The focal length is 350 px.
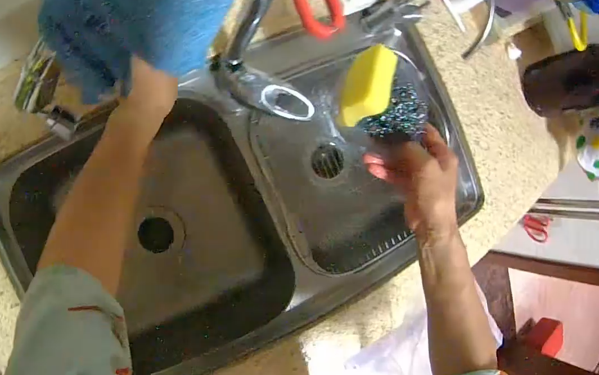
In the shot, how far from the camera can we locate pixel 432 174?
35.7 centimetres

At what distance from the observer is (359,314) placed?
51.1 cm

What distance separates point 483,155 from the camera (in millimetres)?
578

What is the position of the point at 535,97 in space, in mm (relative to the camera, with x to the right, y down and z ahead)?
(538, -179, 626)

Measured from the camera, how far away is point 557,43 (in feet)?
2.043

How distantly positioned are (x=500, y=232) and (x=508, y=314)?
55.74 inches

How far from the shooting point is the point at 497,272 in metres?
1.554

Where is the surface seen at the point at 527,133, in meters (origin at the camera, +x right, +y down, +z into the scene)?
(0.491, -0.099, 0.619)

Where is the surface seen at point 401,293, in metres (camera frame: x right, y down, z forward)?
(0.167, 0.170, 0.527)

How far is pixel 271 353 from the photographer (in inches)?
19.40

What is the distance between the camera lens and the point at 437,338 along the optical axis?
0.358m

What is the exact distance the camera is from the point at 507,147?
59.7cm

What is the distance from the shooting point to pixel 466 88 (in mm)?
566
